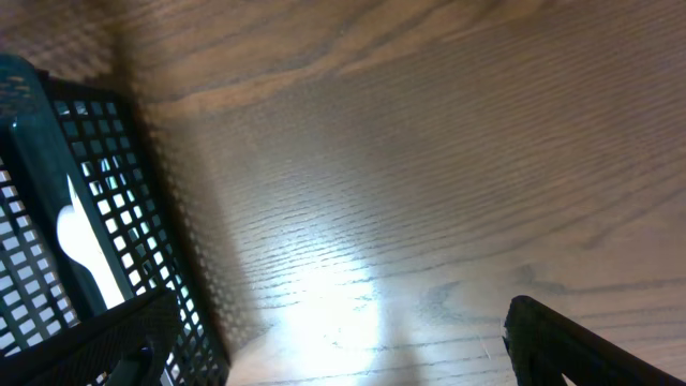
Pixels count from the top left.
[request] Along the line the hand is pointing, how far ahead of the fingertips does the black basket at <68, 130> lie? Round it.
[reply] It's 0.12 meters.
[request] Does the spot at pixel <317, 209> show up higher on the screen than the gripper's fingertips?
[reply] Yes.
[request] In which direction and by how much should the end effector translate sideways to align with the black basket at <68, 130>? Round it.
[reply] About 0.15 meters to the left.
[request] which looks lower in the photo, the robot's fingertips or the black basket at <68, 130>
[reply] The robot's fingertips are lower in the photo.
